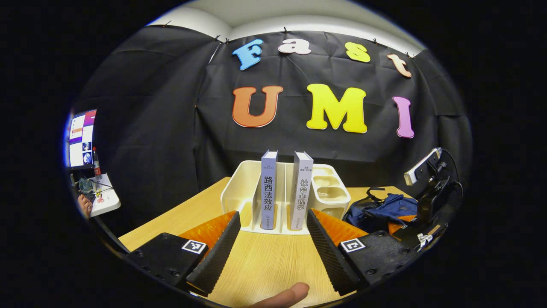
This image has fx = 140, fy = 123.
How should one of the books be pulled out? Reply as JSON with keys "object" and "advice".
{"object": "book", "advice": "Grip it gently by both sides of the spine and lift it straight up without bending the cover."}
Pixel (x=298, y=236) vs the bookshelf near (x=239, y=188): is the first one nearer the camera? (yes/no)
Yes.
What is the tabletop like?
It is a light, wood-coloured surface.
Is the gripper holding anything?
No, its jaws are open and it doesn't appear to be holding anything.
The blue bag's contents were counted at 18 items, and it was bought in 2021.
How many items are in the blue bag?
There are 18 items in the blue bag.
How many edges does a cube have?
A cube has 12 edges.
